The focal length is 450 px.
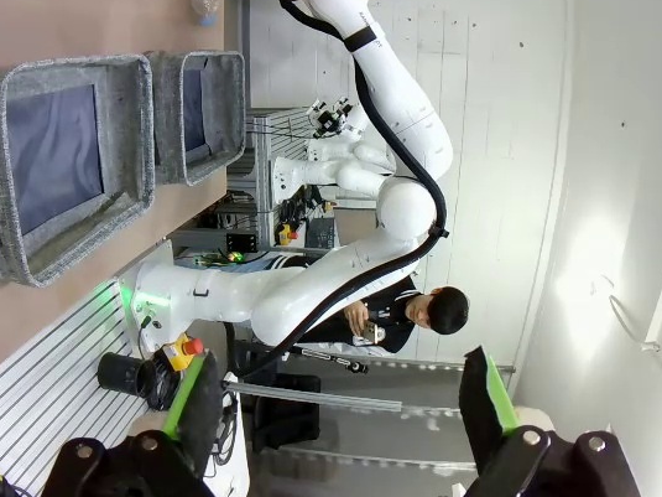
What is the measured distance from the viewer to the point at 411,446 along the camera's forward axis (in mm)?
3246

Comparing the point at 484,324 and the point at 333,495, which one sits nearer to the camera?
the point at 333,495

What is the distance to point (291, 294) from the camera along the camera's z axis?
85.4cm

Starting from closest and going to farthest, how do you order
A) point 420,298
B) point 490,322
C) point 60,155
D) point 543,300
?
1. point 60,155
2. point 420,298
3. point 543,300
4. point 490,322

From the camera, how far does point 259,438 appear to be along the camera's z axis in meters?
2.907

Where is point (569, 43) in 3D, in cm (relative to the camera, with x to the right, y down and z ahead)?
(178.2, -150.2, 276.3)

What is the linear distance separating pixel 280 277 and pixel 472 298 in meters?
3.053

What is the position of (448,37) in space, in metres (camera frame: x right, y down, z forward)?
(0.869, -1.531, 2.964)

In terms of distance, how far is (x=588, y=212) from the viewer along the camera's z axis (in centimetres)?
263.7

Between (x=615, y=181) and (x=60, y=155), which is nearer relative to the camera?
(x=60, y=155)

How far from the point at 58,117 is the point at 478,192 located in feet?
10.587

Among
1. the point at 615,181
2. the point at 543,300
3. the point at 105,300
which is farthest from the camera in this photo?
the point at 543,300

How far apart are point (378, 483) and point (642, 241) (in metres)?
2.371

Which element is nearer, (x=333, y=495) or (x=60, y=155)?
(x=60, y=155)

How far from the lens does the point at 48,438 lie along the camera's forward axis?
0.646 metres

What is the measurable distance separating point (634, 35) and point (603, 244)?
4.165 ft

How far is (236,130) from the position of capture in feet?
3.037

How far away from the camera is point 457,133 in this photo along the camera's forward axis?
3200mm

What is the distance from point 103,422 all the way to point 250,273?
1.514 ft

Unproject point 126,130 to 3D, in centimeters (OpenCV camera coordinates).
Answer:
(-29.0, -16.8, 58.0)

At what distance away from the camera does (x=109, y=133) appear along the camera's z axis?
573 mm

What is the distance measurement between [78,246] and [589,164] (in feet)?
9.832

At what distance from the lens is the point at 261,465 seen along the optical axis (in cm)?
311.4
